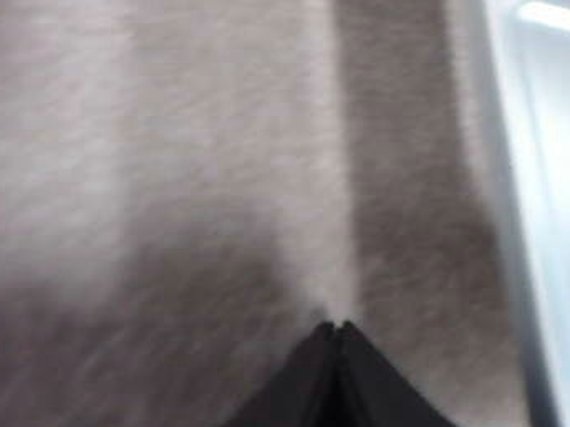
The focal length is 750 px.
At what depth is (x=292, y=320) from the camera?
0.470ft

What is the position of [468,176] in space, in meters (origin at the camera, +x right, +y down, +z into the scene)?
(0.042, -0.009, 0.171)

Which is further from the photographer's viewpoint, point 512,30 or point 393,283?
point 393,283

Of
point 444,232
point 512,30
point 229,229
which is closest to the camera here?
point 512,30

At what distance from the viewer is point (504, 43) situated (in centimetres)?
12.0

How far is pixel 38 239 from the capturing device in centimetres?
12.8

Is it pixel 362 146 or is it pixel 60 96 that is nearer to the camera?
pixel 60 96

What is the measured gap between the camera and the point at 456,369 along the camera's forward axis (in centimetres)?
15.5

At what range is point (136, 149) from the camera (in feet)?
0.458

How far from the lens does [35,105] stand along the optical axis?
5.27 inches

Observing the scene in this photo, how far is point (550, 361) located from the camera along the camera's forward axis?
108 millimetres

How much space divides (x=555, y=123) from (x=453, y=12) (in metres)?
0.072

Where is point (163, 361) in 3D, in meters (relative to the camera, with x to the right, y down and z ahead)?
(-0.021, 0.025, 0.132)

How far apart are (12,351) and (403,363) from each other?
0.073 m

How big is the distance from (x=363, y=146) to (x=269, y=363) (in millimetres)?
51

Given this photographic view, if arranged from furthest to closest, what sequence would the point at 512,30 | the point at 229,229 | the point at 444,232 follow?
the point at 444,232
the point at 229,229
the point at 512,30

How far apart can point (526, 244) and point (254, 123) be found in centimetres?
6.2

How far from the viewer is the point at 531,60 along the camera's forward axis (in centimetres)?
12.2

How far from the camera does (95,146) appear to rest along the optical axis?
136 mm

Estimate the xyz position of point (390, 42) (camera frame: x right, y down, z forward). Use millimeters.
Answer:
(24, -40, 172)

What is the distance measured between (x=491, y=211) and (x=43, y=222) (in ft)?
0.320

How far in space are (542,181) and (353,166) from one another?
0.050m

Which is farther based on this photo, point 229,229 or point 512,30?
point 229,229
